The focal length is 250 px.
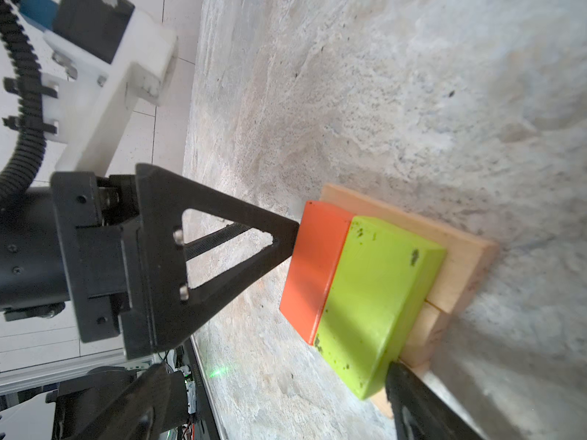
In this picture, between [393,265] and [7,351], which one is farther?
[7,351]

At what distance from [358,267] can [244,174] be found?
0.171 meters

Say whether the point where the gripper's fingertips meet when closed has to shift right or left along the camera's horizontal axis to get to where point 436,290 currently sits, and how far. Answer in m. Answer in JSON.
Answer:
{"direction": "right", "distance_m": 0.056}

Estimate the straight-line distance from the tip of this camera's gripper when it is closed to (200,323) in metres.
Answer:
0.037

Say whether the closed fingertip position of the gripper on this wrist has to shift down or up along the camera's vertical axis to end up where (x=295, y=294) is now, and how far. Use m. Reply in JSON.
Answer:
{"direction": "up", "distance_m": 0.021}

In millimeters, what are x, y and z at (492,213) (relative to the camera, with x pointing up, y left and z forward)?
(1, -65, 87)

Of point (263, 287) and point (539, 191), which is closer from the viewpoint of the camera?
point (539, 191)

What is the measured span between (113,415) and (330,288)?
81 millimetres

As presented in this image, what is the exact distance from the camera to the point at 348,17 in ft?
0.466

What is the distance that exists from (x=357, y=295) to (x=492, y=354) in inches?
1.77

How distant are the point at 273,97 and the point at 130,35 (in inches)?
4.05

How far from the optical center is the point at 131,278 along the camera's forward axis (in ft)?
0.279

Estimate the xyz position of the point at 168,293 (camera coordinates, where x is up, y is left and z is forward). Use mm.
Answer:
(-27, 48, 90)

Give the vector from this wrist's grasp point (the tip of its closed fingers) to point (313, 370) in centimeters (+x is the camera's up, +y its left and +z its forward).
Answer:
(-3.1, -2.0, 5.9)

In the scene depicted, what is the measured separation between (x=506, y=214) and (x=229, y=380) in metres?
0.266

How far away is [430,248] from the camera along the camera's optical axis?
0.081 meters

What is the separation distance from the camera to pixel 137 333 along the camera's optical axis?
8.7 centimetres

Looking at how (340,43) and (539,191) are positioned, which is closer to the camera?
(539,191)

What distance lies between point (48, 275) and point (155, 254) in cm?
6.8

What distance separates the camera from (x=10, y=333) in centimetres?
43.5

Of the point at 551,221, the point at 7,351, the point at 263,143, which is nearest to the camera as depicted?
the point at 551,221

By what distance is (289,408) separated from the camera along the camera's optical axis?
166 millimetres

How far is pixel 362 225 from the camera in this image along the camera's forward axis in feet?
0.312

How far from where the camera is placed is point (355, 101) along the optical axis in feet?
0.442

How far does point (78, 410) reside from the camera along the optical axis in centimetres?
24.0

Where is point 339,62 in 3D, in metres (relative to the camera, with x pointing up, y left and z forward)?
(0.081, -0.025, 0.146)

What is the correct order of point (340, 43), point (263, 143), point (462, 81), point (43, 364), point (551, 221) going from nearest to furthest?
point (551, 221) → point (462, 81) → point (340, 43) → point (263, 143) → point (43, 364)
